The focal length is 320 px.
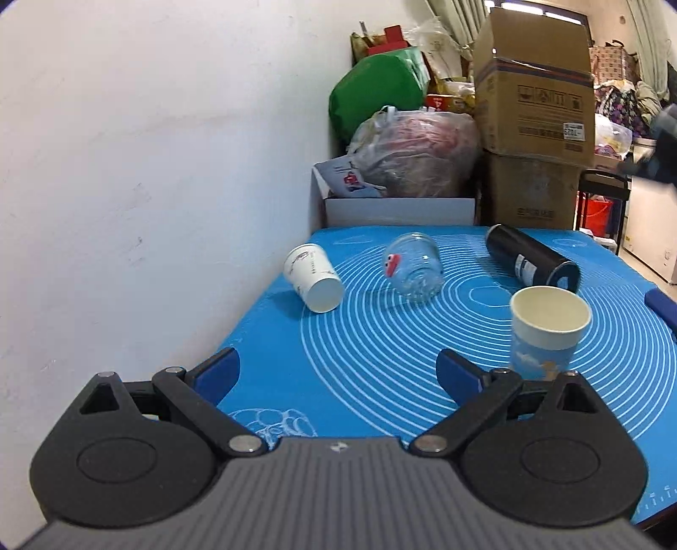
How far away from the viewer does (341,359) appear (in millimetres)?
313

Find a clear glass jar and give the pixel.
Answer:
[415, 268]

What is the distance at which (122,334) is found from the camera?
8.90 inches

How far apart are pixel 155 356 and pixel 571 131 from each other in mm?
850

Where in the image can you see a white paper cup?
(315, 279)

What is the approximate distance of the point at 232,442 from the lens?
0.06 m

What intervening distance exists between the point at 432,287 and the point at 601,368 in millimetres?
235

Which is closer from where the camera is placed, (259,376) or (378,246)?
(259,376)

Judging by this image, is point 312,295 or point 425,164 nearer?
point 312,295

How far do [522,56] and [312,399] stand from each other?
2.472 ft

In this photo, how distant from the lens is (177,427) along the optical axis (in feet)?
0.20

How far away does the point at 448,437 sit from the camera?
0.06 m

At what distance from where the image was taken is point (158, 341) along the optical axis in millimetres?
271

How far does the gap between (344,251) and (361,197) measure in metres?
0.21

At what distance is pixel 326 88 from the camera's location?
0.82m

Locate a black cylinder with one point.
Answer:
(530, 260)

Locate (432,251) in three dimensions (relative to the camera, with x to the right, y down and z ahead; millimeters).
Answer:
(117, -33, 391)

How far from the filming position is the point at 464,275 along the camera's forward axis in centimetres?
46.5

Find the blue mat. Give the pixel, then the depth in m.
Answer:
(381, 363), 0.303 m

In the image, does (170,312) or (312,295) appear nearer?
(170,312)

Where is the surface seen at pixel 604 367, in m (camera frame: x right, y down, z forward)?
(0.277, 0.094, 0.237)
